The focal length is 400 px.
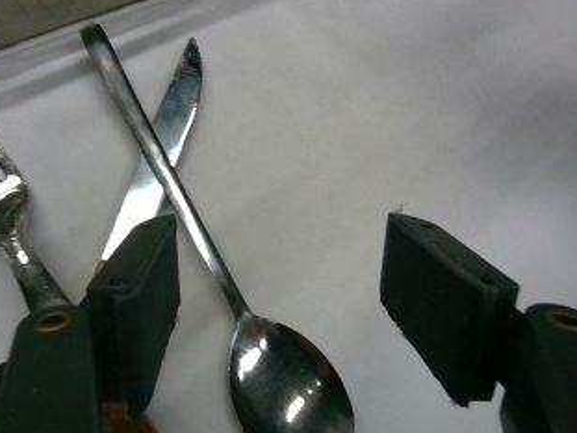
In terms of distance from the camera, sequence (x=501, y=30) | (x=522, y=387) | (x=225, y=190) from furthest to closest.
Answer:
(x=501, y=30)
(x=225, y=190)
(x=522, y=387)

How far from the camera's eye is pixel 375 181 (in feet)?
0.618

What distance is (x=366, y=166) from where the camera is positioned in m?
0.190

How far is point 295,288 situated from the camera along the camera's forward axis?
15.6cm

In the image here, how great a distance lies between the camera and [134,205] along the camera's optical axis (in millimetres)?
145

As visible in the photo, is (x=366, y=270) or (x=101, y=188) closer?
(x=101, y=188)

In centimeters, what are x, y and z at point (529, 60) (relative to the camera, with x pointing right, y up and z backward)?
(14.8, 9.7, -26.3)

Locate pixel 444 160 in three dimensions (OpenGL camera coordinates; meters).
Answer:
(0.076, 0.028, -0.207)

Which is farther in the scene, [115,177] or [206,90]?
[206,90]

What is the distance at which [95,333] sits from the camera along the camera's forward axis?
66 mm

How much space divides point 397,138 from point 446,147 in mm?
27

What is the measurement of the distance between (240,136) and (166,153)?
0.035 meters

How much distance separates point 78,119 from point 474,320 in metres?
0.152

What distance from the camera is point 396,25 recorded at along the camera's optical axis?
0.778 ft

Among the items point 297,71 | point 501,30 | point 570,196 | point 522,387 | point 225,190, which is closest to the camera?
point 522,387

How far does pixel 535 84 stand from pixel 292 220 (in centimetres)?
18.8

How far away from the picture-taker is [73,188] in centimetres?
14.2

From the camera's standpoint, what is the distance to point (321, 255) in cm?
16.5

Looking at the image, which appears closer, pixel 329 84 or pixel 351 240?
pixel 351 240

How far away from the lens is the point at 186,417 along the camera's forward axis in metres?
0.126

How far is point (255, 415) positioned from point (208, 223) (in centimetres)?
6.9

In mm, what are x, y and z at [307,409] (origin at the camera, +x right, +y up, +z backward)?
(6, -62, -130)

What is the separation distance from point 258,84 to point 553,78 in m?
0.192
